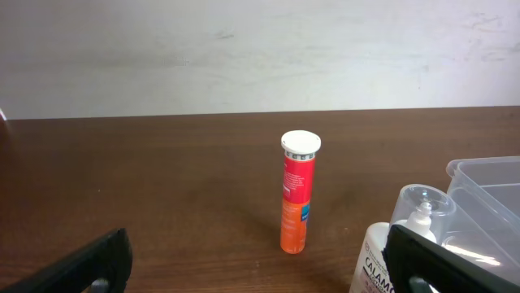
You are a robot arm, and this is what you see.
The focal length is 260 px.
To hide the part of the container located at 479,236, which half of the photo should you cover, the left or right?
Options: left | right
right
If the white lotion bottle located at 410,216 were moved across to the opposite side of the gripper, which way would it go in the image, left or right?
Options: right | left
left
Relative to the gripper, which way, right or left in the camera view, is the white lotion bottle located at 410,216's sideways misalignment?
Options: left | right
right
